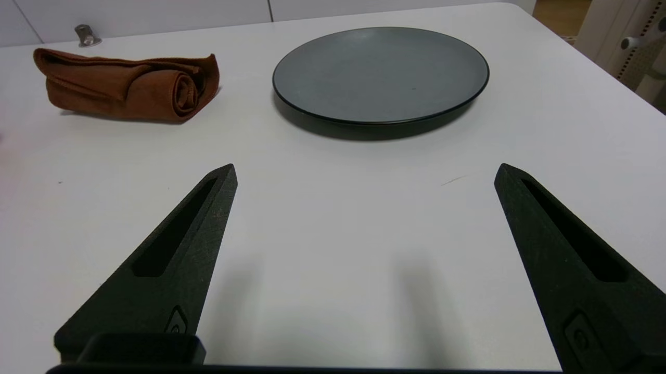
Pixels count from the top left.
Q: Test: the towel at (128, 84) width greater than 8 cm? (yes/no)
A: No.
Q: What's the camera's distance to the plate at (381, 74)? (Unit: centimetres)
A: 39.6 cm.
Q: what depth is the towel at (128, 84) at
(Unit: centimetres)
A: 34.2 cm.
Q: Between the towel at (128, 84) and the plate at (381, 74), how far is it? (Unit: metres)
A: 0.272 m.
